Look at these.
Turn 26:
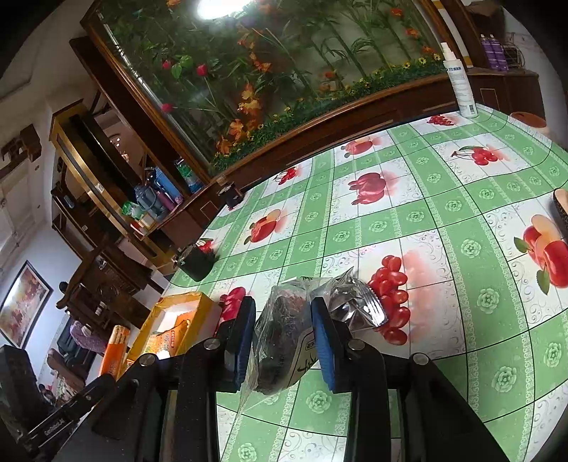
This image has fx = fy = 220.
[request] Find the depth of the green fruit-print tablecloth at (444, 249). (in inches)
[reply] 7 inches
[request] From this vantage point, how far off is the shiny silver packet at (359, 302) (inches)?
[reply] 7 inches
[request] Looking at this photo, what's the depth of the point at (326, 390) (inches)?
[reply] 6 inches
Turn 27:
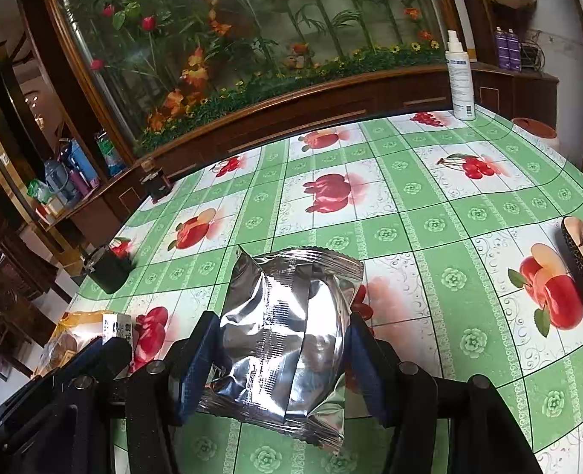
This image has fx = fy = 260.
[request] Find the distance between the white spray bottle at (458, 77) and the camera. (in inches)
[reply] 13 inches
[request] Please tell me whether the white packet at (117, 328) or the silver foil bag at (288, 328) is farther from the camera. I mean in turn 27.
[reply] The white packet
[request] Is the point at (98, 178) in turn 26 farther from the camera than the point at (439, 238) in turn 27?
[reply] Yes
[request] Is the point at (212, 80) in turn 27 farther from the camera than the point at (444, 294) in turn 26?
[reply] Yes
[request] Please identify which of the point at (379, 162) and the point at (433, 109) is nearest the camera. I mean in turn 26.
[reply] The point at (379, 162)
